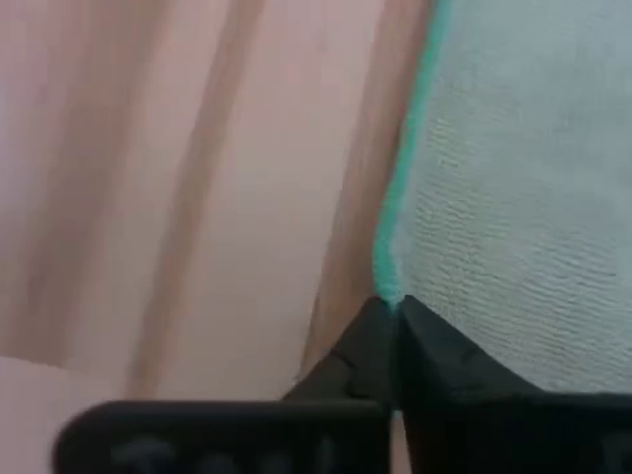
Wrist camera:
- Say the depth of pixel (195, 238). I need it in centimetres.
- about 11.8 cm
- Using depth, how far is pixel (42, 188) from pixel (548, 291), in centimetres?
- about 14.2 cm
- For this image, determine the depth of pixel (569, 344). I need it in centimetres.
- about 11.3 cm
- Find the distance between pixel (42, 188) and the camera. I need it in centimetres.
- about 12.0 cm
